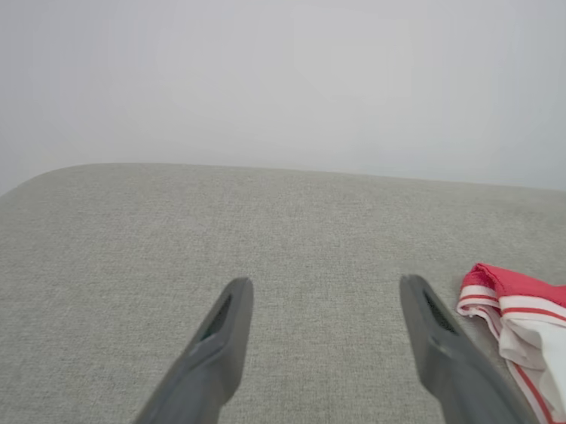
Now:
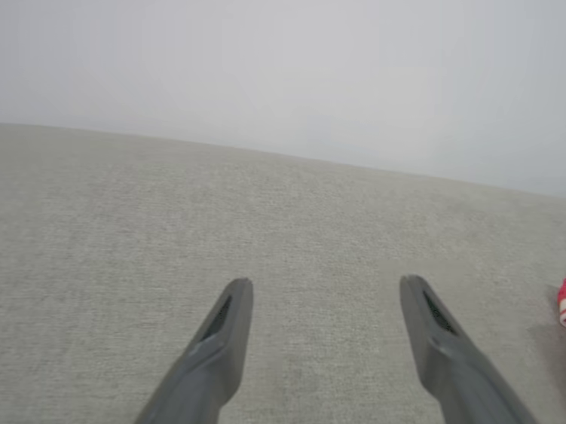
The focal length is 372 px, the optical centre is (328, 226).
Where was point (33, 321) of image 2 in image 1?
[192, 305]
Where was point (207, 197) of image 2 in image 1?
[299, 212]
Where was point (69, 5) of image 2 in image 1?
[172, 64]
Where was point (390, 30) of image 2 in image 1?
[443, 55]
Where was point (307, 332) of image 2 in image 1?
[392, 312]
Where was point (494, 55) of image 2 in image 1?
[544, 66]
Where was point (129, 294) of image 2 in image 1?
[254, 285]
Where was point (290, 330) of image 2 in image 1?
[379, 310]
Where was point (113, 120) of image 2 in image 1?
[206, 155]
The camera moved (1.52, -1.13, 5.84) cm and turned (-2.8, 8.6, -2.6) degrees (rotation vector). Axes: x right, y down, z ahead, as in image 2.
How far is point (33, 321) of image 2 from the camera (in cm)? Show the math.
Same point in image 1: (192, 305)
Lens distortion: too large to triangulate
Depth by eye ~ 18.4 cm
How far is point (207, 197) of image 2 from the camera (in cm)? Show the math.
Same point in image 1: (299, 212)
Lens distortion: small
Without the rotation = (299, 212) rotated by (2.8, -8.6, 2.6) degrees = (243, 191)
Shift in x = 243 - 207 = 36 px
Pixels from centre = 243 - 328 = -85 px
Depth = (focal length * move right - pixels from centre * move ahead) / shift = (372 * 1.52 - (-85) * 5.84) / 36 = (565.44 - (-496.4)) / 36 = 1061.84 / 36 = 29.5 cm
